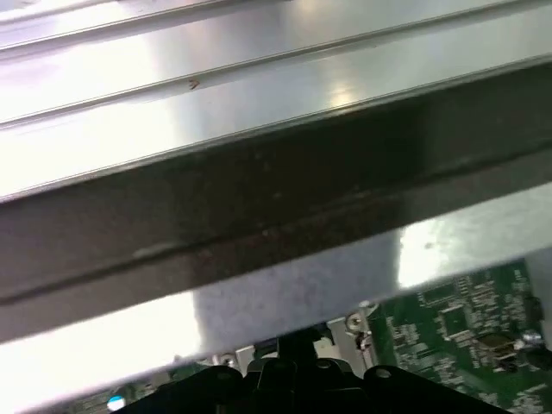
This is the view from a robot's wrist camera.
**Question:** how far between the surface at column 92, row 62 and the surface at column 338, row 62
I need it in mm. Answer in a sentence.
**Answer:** distance from the surface at column 92, row 62 to the surface at column 338, row 62 is roughly 138 mm

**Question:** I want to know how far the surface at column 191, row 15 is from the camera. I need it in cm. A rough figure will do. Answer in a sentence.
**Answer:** The distance between the lens and the surface at column 191, row 15 is 19 cm.

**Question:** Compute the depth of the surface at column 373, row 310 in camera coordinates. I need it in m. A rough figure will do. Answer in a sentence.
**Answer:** Looking through the camera, the surface at column 373, row 310 is about 0.19 m away.

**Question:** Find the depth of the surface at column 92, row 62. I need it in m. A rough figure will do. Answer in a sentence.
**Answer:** The camera sees the surface at column 92, row 62 at a depth of 0.19 m.

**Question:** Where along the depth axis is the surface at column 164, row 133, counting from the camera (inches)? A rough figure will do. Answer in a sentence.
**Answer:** The surface at column 164, row 133 appears at a camera distance of 7 in.

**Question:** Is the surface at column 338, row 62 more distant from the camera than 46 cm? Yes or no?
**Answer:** no

